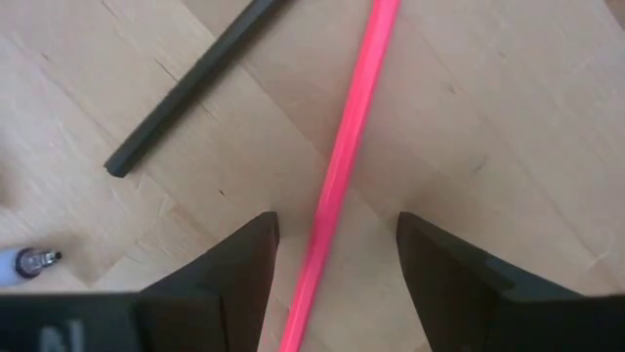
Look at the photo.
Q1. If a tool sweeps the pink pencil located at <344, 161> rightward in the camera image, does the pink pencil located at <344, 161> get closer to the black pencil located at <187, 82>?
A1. no

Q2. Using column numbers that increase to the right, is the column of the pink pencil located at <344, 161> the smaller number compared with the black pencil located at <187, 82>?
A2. no

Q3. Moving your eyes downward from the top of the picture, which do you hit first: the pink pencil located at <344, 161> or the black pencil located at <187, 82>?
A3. the black pencil

